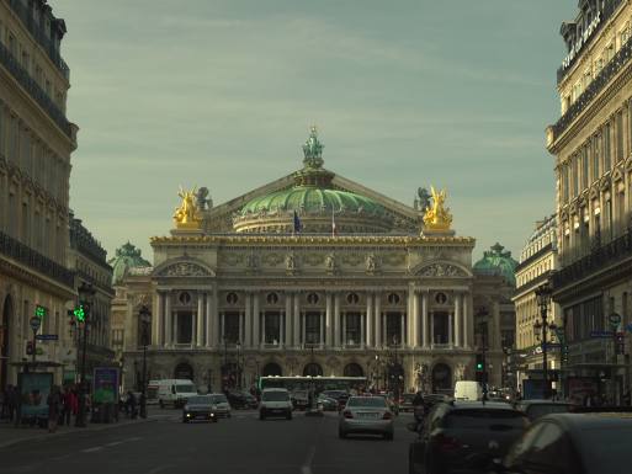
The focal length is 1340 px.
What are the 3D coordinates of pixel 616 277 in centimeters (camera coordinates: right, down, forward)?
(1363, 184, 6094)

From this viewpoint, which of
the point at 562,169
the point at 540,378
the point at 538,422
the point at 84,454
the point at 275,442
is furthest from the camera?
the point at 562,169

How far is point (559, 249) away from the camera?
257 ft

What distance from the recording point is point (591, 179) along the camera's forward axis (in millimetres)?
67219

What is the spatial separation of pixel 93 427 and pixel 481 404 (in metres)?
40.8

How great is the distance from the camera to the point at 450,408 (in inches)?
900

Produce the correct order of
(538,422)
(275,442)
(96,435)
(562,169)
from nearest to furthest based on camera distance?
(538,422) → (275,442) → (96,435) → (562,169)

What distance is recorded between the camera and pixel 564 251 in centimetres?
7610

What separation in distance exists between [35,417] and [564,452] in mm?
46330

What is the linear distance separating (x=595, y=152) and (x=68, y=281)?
30019 millimetres

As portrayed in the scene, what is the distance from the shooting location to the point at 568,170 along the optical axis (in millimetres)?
74282

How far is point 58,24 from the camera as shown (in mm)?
74530

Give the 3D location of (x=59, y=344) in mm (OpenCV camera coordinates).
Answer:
(-14846, 6210, 77779)

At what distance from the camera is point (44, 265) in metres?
69.1

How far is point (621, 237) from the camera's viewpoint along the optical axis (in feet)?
194

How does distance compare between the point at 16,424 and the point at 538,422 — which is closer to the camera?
the point at 538,422

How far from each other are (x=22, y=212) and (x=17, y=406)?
1272 centimetres

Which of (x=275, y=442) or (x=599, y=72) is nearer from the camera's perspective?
(x=275, y=442)

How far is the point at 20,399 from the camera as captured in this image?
181ft

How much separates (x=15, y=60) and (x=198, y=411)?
66.0 feet

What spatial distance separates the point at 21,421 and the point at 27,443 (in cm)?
1252

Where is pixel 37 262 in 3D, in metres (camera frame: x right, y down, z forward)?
(-13.94, 1.30, 67.22)

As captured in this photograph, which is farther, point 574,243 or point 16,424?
point 574,243
